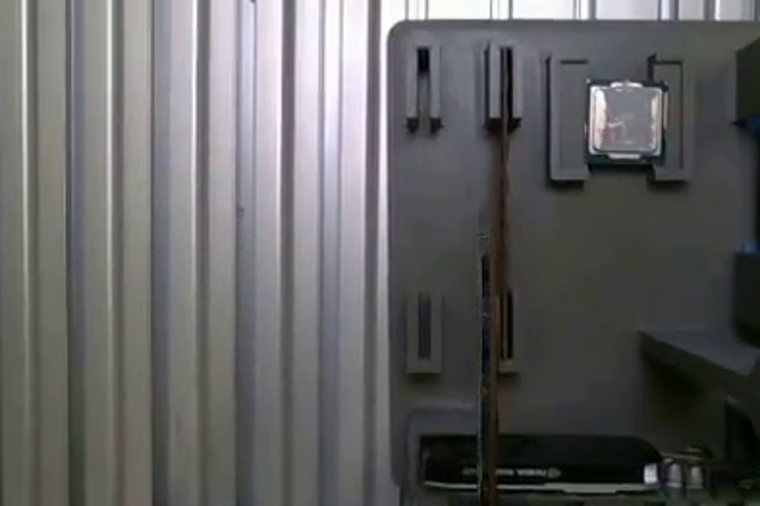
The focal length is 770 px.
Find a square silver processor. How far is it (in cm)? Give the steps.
Location: (625, 111)
Opposite edges: (626, 82), (626, 161)
Apparent size = 161 - 82 = 79 px
True size ≈ 3.4 cm
Distance from the camera = focal length * true size / apparent size = 770 * 3.4 / 79 = 33.1 cm
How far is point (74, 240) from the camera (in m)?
0.357
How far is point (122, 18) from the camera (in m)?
0.351
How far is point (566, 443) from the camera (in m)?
0.312
